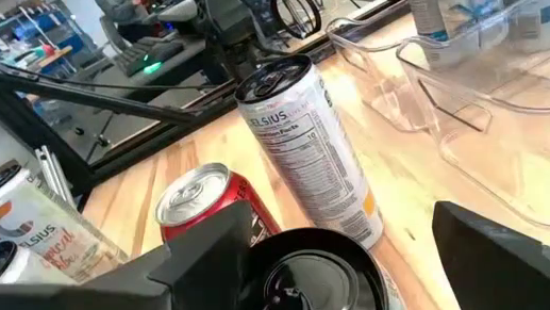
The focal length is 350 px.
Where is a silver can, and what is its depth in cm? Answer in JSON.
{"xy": [287, 111], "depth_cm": 20.5}
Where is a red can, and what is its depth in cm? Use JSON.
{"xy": [212, 186], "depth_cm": 21.7}
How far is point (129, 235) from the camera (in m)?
0.469
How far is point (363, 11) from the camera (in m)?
0.777
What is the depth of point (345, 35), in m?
0.695
